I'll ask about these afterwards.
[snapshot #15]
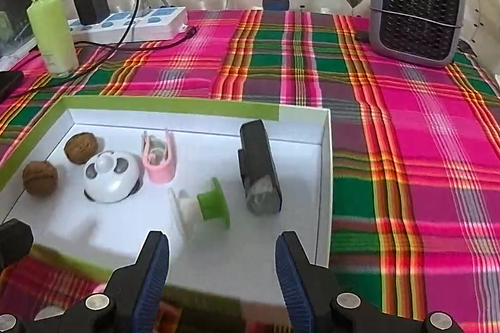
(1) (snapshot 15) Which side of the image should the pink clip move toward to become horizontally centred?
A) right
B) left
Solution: A
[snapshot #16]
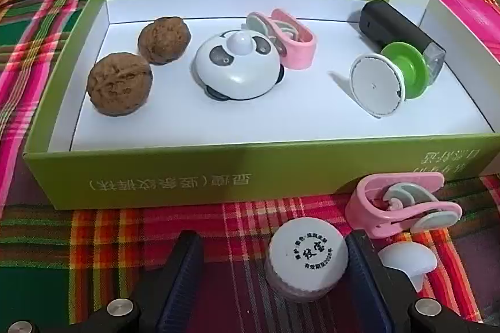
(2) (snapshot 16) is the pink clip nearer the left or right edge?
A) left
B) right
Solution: B
